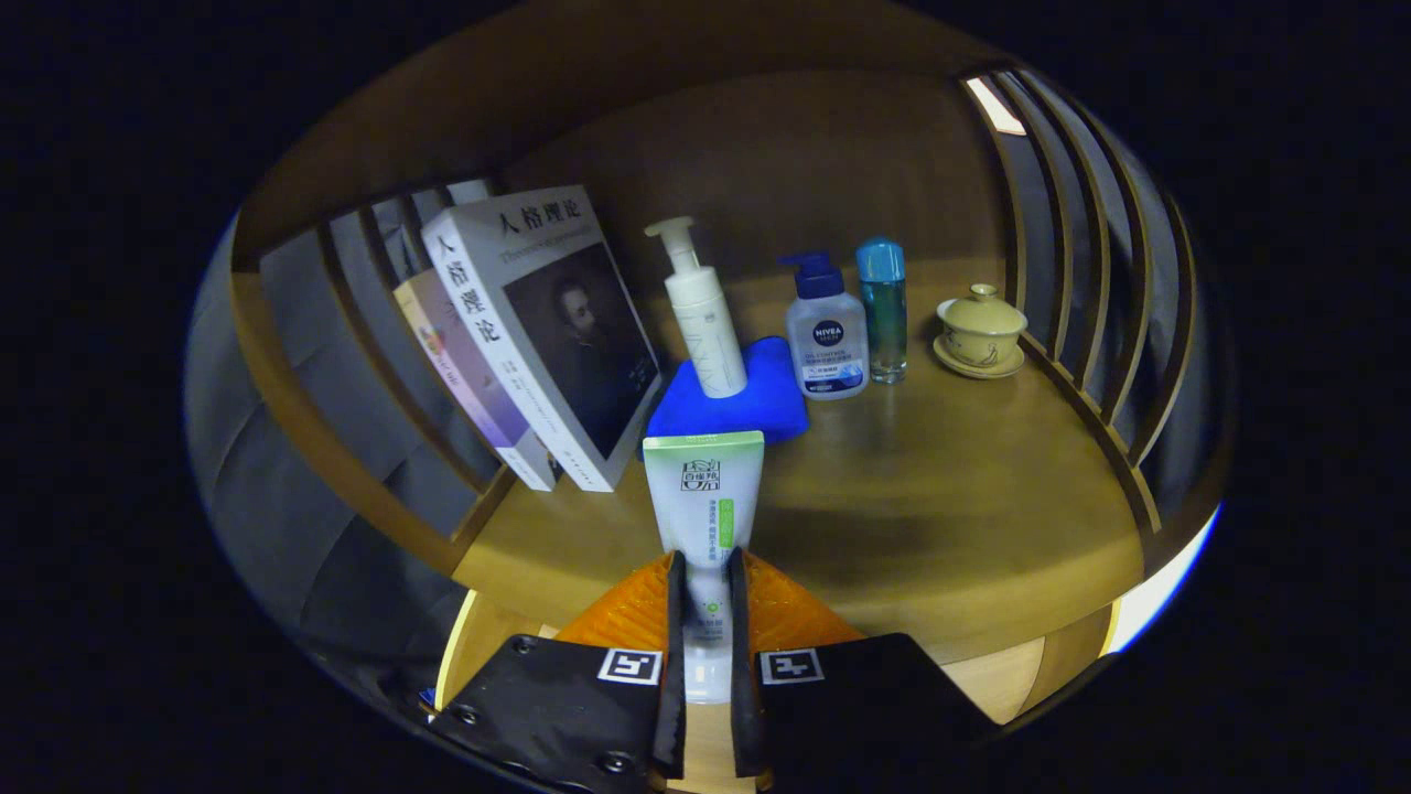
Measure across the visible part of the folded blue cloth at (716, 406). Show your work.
Real span ≈ 13.3 cm
Endpoints: (648, 426), (797, 383)
Apparent span = √((797 - 648)² + (426 - 383)²) = 155 px
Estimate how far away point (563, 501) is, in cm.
28.7
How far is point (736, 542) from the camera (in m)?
0.13
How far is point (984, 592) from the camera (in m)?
0.13
